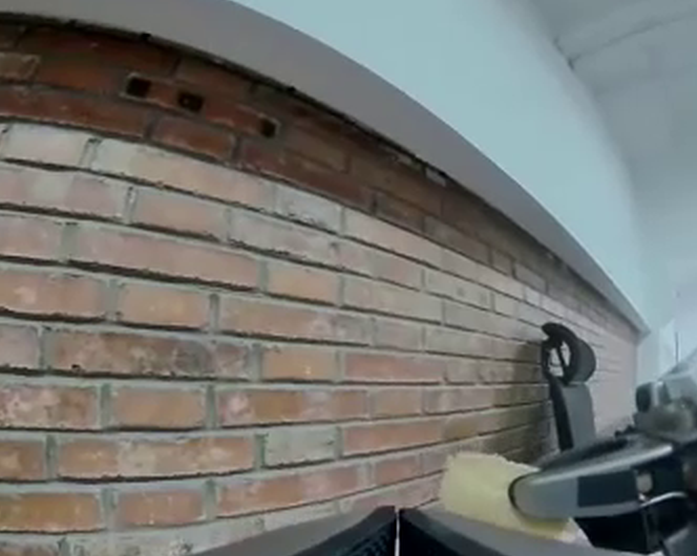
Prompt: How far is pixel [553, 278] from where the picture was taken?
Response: 1.012 m

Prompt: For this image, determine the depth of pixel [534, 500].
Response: 0.141 m

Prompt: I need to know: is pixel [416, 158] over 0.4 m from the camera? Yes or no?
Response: Yes

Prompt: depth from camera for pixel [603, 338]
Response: 1.348 m

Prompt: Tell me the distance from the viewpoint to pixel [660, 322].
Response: 1.975 m

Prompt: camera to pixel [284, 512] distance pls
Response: 0.364 m

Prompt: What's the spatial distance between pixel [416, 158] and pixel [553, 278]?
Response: 0.711 m

